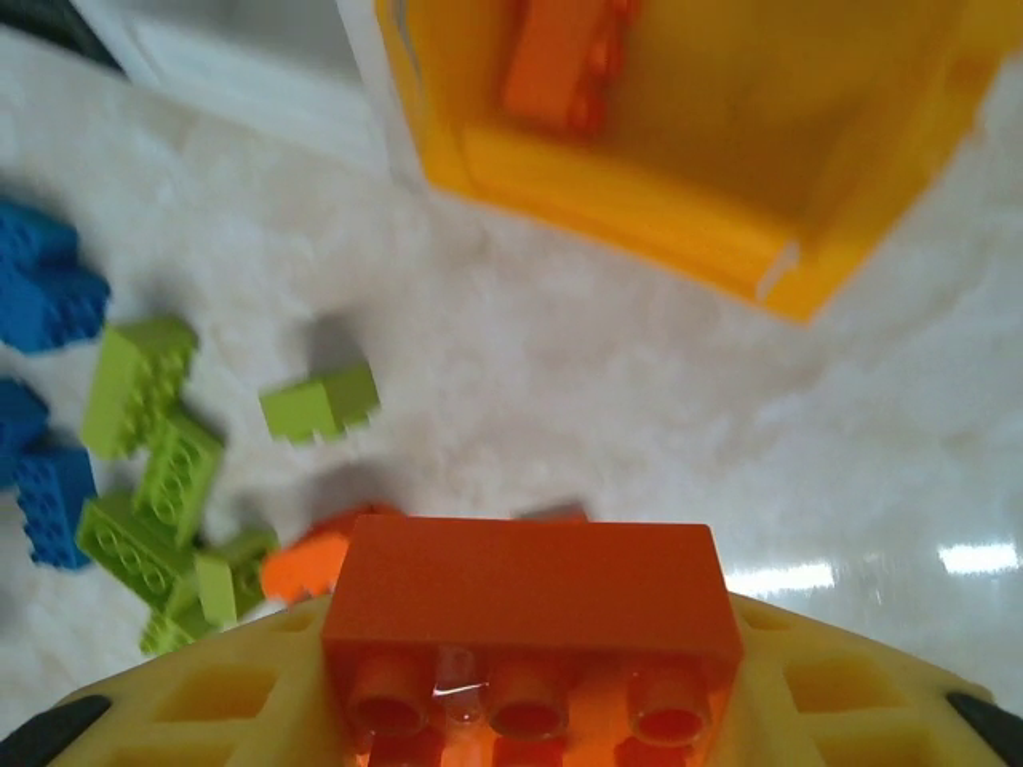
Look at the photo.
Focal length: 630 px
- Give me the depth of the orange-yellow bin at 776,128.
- Approx. 18.4 centimeters
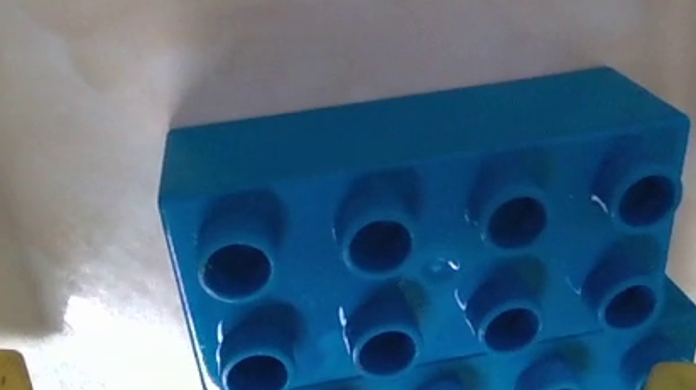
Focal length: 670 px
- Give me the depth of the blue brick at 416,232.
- Approx. 8.1 centimeters
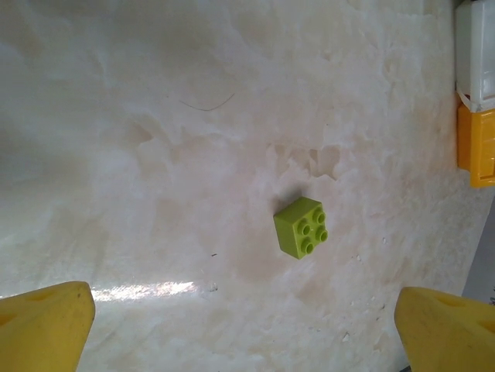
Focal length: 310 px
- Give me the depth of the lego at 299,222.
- Approx. 20.8 centimeters
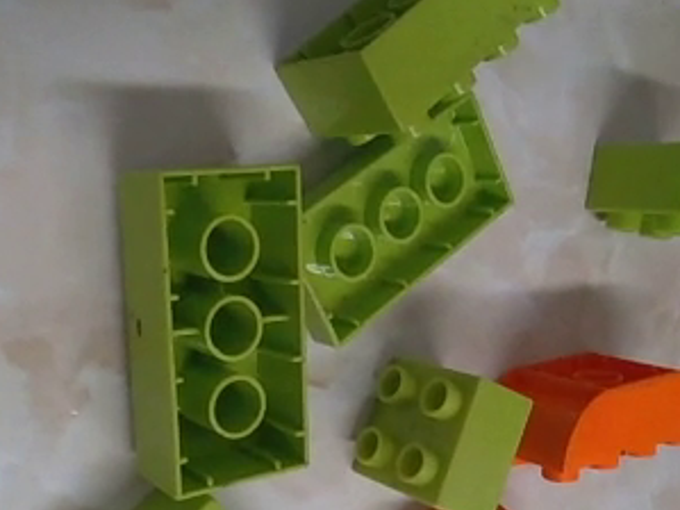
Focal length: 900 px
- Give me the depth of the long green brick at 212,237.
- Approx. 18.2 centimeters
